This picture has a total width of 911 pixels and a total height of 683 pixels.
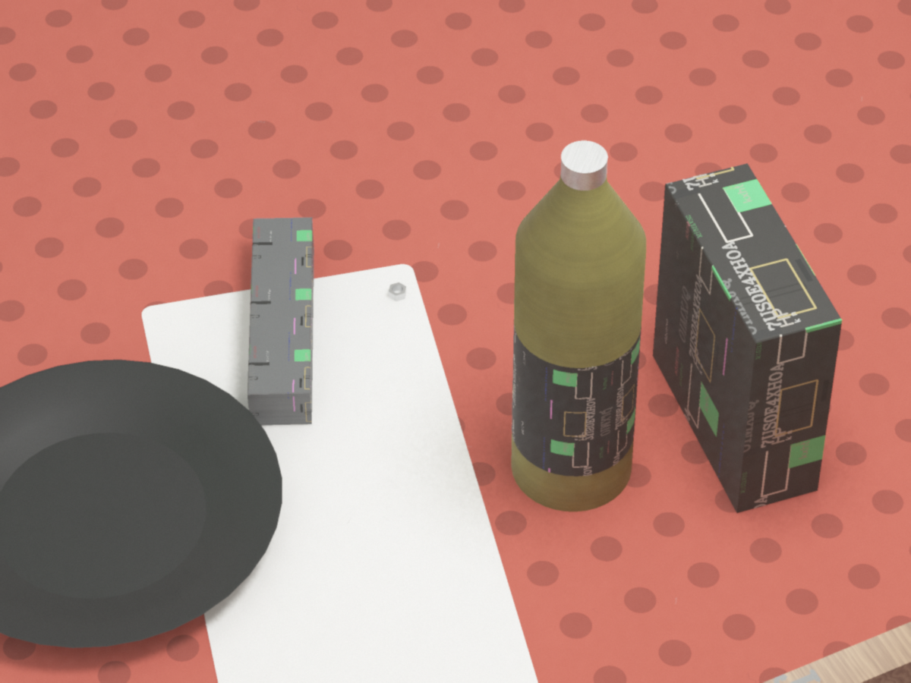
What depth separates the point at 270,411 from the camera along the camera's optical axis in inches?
81.00

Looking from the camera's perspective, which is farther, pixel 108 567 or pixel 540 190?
pixel 540 190

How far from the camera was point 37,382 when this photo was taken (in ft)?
6.797

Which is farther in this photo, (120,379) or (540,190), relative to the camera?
(540,190)

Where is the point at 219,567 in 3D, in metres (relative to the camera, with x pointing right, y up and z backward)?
(-0.166, -0.158, -1.964)

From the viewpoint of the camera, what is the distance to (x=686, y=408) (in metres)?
2.065

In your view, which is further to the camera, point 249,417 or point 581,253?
point 249,417

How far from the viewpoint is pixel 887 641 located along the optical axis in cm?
133.1

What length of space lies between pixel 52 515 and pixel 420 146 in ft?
1.527

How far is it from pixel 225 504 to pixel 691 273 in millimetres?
371

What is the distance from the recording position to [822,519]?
2009 millimetres

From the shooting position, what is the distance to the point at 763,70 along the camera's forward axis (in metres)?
2.330

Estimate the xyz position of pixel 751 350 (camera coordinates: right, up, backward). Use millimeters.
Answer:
(199, -6, -1891)

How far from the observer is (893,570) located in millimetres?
1978

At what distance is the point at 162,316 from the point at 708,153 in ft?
1.525

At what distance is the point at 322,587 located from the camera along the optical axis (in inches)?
77.51

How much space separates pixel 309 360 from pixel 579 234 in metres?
0.313

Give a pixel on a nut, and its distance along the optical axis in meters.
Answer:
(399,288), 2.159 meters
